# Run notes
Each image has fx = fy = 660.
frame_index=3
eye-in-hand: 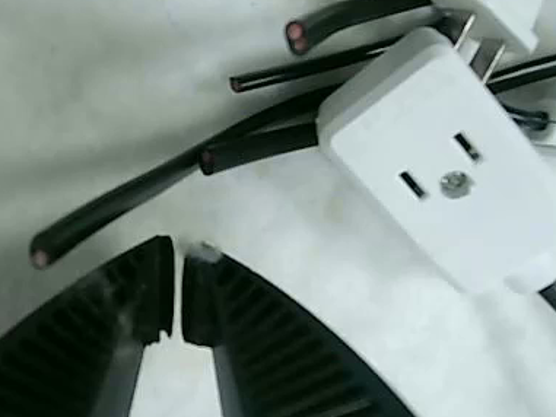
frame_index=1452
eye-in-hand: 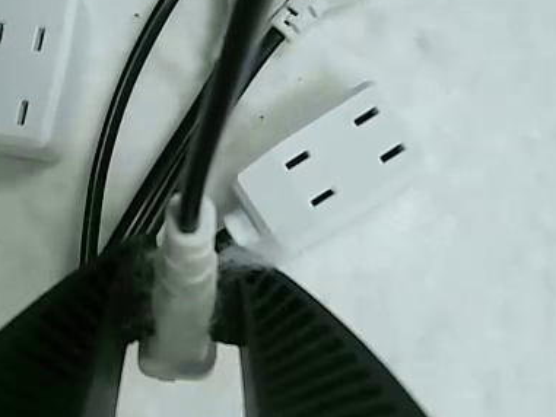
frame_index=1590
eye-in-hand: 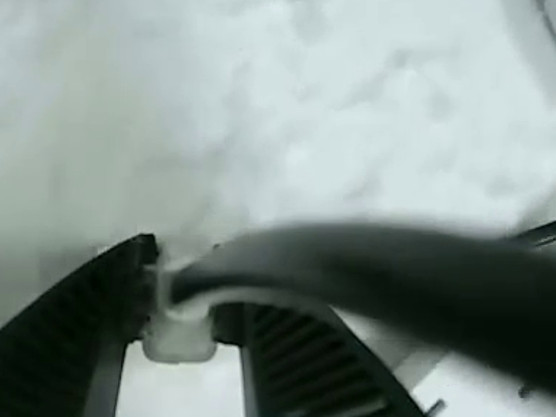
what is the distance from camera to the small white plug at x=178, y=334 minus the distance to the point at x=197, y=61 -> -8.1 centimeters.
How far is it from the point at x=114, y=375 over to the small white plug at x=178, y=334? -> 1.5 centimeters.
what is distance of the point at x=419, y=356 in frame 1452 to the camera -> 18.8 centimeters.
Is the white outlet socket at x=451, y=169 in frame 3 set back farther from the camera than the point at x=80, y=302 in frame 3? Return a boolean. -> True
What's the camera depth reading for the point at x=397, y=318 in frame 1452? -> 18.9 centimeters.
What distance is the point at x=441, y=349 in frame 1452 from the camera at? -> 18.8 centimeters.
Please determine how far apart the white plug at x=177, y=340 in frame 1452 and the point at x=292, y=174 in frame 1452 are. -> 6.3 centimeters.
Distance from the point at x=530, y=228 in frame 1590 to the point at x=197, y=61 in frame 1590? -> 11.1 centimeters.
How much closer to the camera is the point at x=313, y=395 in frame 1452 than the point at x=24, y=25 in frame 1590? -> 10.2 centimeters.
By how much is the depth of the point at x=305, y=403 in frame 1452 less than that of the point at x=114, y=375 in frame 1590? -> 2.1 centimeters.
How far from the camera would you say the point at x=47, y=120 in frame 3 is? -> 12.7 centimeters.
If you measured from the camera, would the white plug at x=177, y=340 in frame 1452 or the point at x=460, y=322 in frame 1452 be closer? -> The white plug at x=177, y=340 in frame 1452.
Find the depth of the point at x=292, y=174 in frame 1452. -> 17.5 centimeters.
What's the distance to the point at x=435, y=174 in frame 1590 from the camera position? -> 20.7 centimeters.
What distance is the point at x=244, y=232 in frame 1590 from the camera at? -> 19.0 centimeters.
